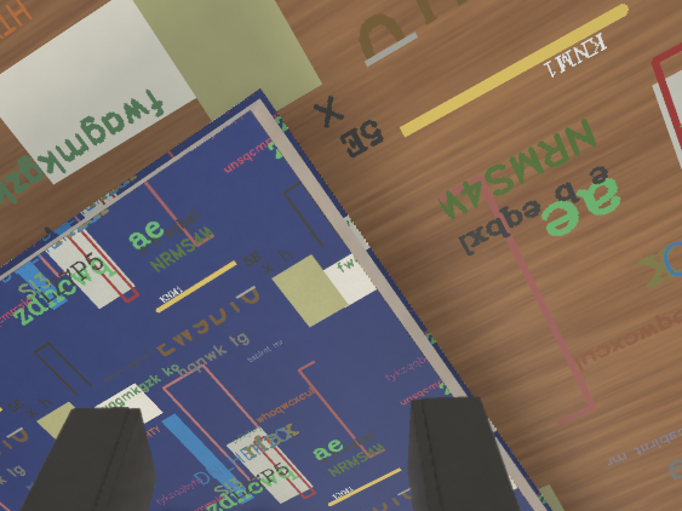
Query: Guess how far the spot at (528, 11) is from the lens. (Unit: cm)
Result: Roughly 16.8 centimeters from the viewpoint.
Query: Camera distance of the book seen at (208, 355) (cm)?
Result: About 17.6 centimeters.
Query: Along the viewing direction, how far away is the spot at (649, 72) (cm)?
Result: It's 17.5 centimeters away.
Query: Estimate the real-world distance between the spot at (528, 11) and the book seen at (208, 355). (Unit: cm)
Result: Close to 12.1 centimeters.
